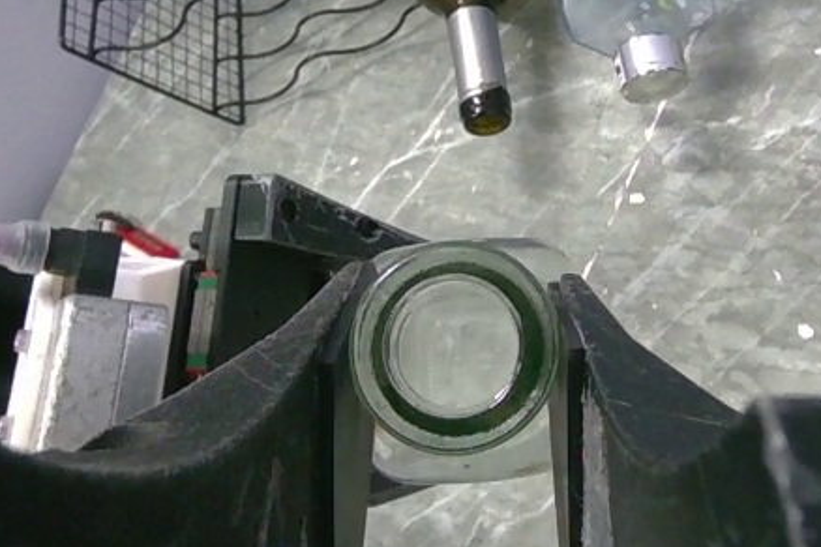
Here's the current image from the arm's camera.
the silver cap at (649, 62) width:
3.3 centimetres
